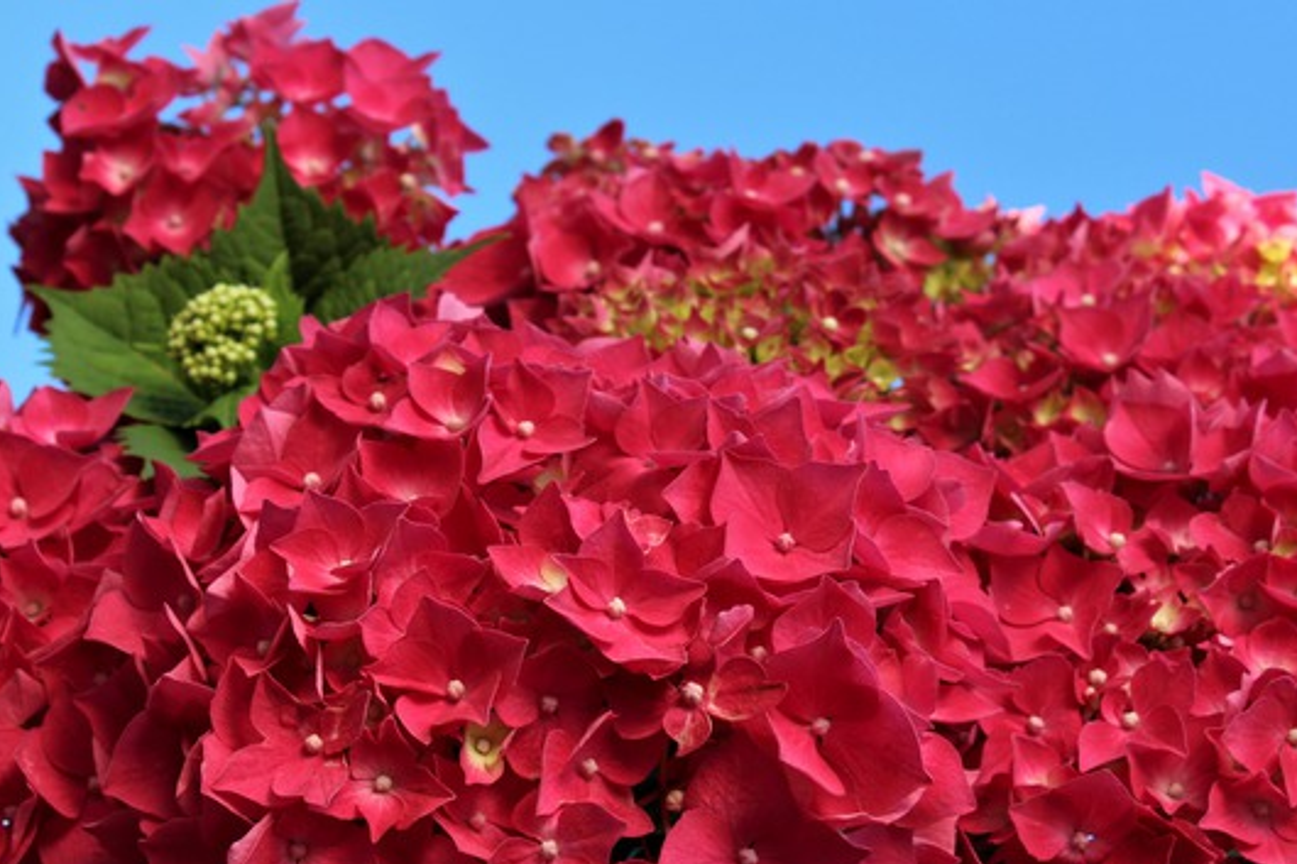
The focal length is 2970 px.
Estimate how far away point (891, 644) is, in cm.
64.4
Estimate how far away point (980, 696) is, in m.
0.656
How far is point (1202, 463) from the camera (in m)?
0.730
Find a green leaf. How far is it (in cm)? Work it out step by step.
Location: (292, 233)
Opposite edges: (238, 216), (365, 253)
Size in pixels = √((365 - 238)² + (253 - 216)²) = 132 px
Real size ≈ 3.7 cm
Distance = focal length × real size / size in pixels = 2970 × 3.7 / 132 = 83.2 cm
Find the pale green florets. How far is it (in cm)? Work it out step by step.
Location: (221, 336)
Opposite edges: (184, 375), (265, 292)
Size in pixels = √((265 - 184)² + (375 - 292)²) = 116 px
Real size ≈ 3.1 cm
Distance = focal length × real size / size in pixels = 2970 × 3.1 / 116 = 79.4 cm
